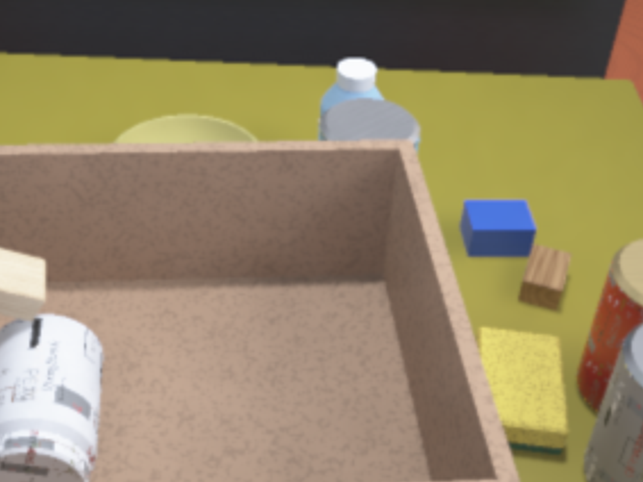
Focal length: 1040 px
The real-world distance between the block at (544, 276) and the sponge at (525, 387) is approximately one hundred eighteen millimetres.
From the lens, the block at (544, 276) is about seven hundred seventy-eight millimetres away.
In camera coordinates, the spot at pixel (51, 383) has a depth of six hundred millimetres.
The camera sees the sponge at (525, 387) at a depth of six hundred eighty-nine millimetres.
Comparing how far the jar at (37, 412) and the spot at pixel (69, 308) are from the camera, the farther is the spot at pixel (69, 308).
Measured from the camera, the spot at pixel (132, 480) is six hundred thirty-six millimetres away.
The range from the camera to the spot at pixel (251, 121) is nine hundred fifty-one millimetres.
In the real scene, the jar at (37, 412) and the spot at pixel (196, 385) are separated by one hundred forty millimetres, point to point.
